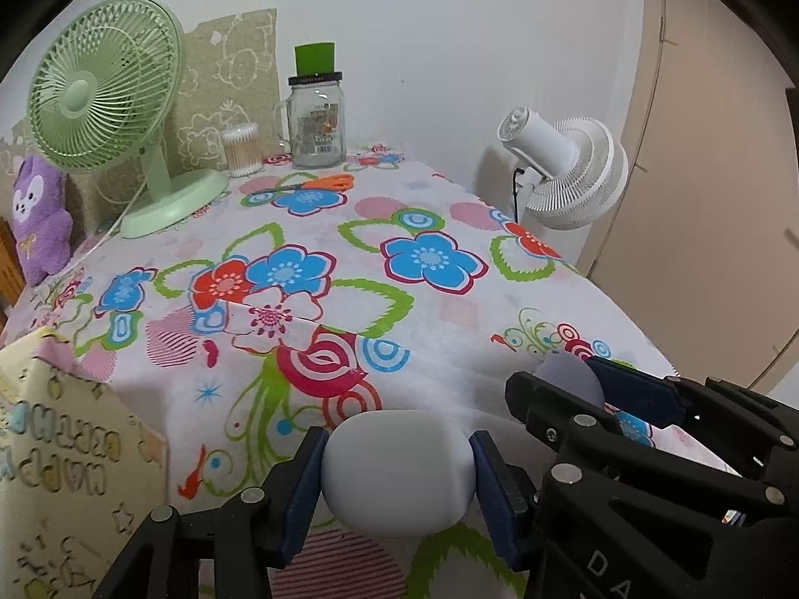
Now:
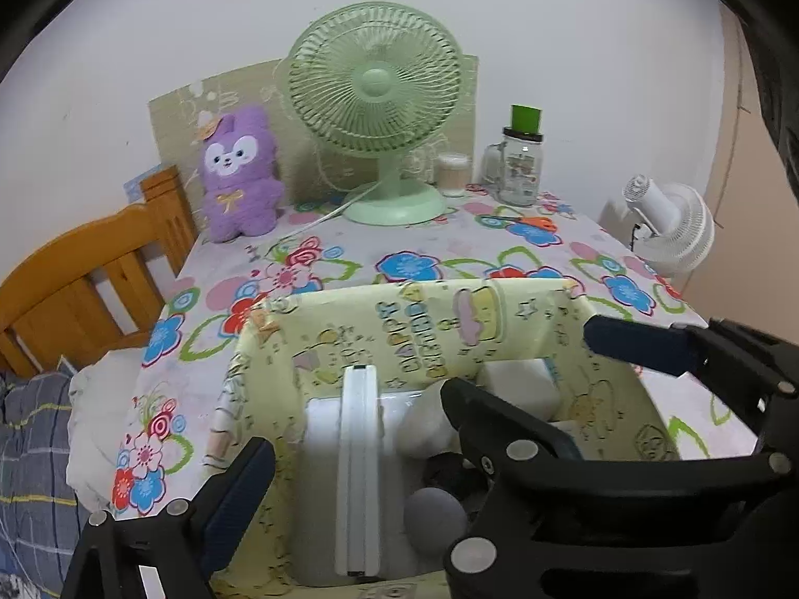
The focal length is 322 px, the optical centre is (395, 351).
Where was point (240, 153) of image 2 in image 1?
[31, 195]
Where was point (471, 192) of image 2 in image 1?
[269, 165]
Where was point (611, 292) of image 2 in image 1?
[387, 265]
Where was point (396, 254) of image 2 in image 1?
[124, 275]
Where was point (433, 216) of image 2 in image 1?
[193, 210]
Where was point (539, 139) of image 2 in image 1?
[335, 77]
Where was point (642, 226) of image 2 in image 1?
[527, 169]
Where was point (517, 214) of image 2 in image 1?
[306, 179]
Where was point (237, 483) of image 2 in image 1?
on the gripper
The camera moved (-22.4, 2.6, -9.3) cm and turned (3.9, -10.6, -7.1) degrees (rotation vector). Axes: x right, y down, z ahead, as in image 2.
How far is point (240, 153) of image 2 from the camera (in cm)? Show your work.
Match in image 1: (31, 195)
Lens distortion: too large to triangulate
Depth ≈ 37.7 cm
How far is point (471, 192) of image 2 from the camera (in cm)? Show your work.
Match in image 1: (269, 165)
Lens distortion: too large to triangulate
Depth ≈ 55.0 cm
